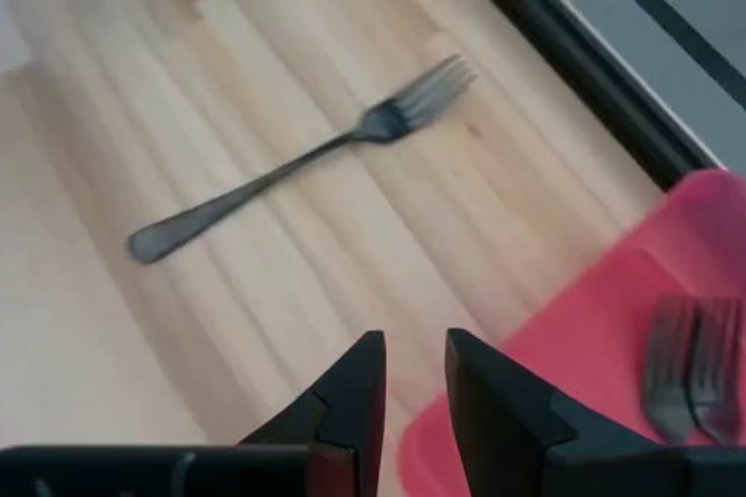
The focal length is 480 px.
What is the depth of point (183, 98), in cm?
27.6
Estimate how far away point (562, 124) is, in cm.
27.4
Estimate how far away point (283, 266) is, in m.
0.25
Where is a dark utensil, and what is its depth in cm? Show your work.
Location: (716, 358)
Edge pixels: (691, 370), (738, 371)
Span in the image = √((738 - 691)² + (371 - 370)²) = 47 px
Physical span ≈ 2.3 cm
Depth = focal length × physical span / span in the image = 480 × 2.3 / 47 = 23.5 cm
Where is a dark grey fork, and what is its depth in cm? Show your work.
Location: (405, 111)
Edge pixels: (135, 259), (470, 73)
Span in the image = √((470 - 135)² + (259 - 73)²) = 383 px
Physical span ≈ 21.7 cm
Depth = focal length × physical span / span in the image = 480 × 21.7 / 383 = 27.2 cm
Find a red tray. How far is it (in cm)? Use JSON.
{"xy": [716, 246], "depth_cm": 22.9}
